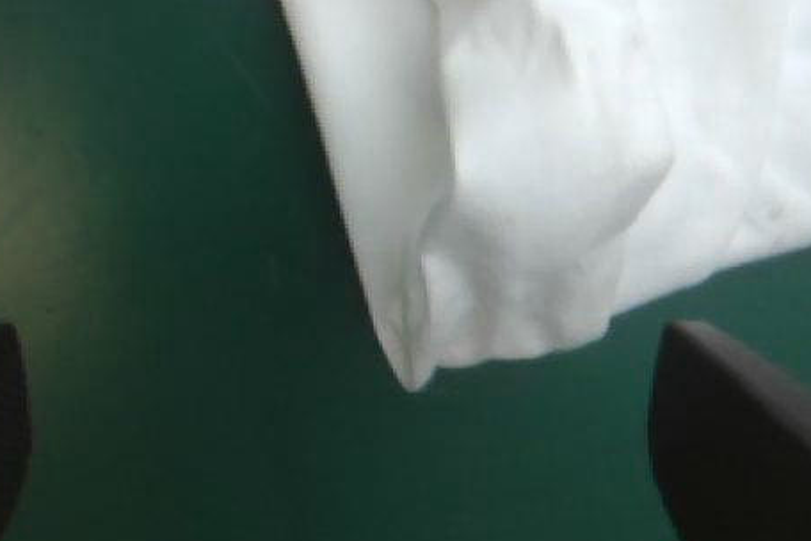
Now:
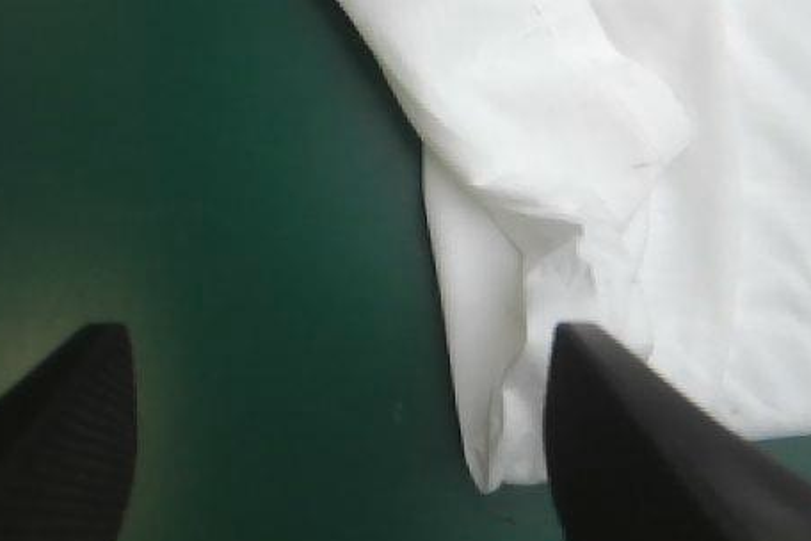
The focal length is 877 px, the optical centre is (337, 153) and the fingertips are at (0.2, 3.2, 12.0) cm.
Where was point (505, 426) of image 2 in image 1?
[432, 308]
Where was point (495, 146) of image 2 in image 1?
out of view
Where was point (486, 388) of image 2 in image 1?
[396, 239]
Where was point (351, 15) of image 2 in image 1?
out of view
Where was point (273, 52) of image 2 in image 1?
out of view
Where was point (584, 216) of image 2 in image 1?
out of view
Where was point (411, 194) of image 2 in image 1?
out of view
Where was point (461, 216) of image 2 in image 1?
out of view
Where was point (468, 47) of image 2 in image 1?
out of view
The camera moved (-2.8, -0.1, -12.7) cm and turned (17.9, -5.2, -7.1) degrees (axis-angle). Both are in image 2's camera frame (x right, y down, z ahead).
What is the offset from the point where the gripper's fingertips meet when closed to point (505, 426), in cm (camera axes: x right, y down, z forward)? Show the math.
Same point in image 1: (432, 308)
Lens distortion: small
With the camera's turn undone = (432, 308) rotated by (-17.9, 5.2, 7.1) degrees = (489, 640)
Shift in y = 640 − 426 = 214 px
Pixels from centre = 640 − 153 = 487 px
Depth = (focal length × move down − pixels from centre × move ahead) ÷ shift = (877 × (-0.1) − 487 × (-12.7)) ÷ 214 = (-87.7 − (-6184.9)) ÷ 214 = 6097.2 ÷ 214 = 28.5 cm
Right of the camera = (x − centre x) × depth ÷ focal length = (505 − 337) × 28.5 ÷ 877 = 5.5 cm
Down from the camera = (y − centre y) × depth ÷ focal length = (426 − 153) × 28.5 ÷ 877 = 8.9 cm
Offset = (right, down, depth) − fingertips = (5.5, 8.9, 28.5) − (0.2, 3.2, 12.0) = (5.3, 5.7, 16.5) cm
Between the fingers? no
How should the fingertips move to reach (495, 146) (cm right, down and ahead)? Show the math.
Same point in image 1: out of view, so can't triangulate
Depth by eye ≈ 30.4 cm
Right of the camera = (x − centre x) × depth ÷ focal length = (495 − 337) × 30.4 ÷ 877 = 5.5 cm
Down from the camera = (y − centre y) × depth ÷ focal length = (146 − 153) × 30.4 ÷ 877 = -0.2 cm
Offset = (right, down, depth) − fingertips = (5.5, -0.2, 30.4) − (0.2, 3.2, 12.0) = (5.3, -3.4, 18.4) cm
Between the fingers? no
